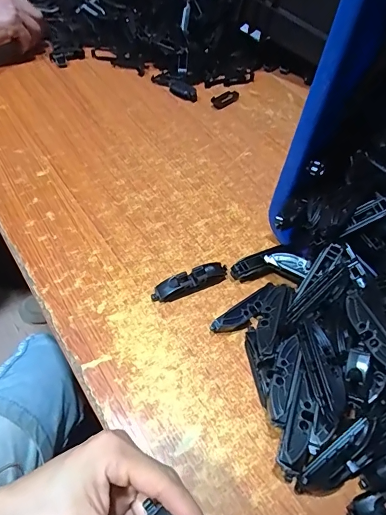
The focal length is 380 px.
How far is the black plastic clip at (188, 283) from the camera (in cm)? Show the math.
Opposite edges: (150, 297), (227, 268)
Actual size ≈ 8.3 cm
Apparent size = sqrt((227 - 150)^2 + (297 - 268)^2) = 82 px
Depth = focal length * actual size / apparent size = 380 * 8.3 / 82 = 38.5 cm
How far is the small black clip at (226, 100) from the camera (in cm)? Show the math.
Opposite edges: (212, 105), (239, 94)
Actual size ≈ 4.6 cm
Apparent size = sqrt((239 - 212)^2 + (105 - 94)^2) = 29 px
Depth = focal length * actual size / apparent size = 380 * 4.6 / 29 = 60.3 cm
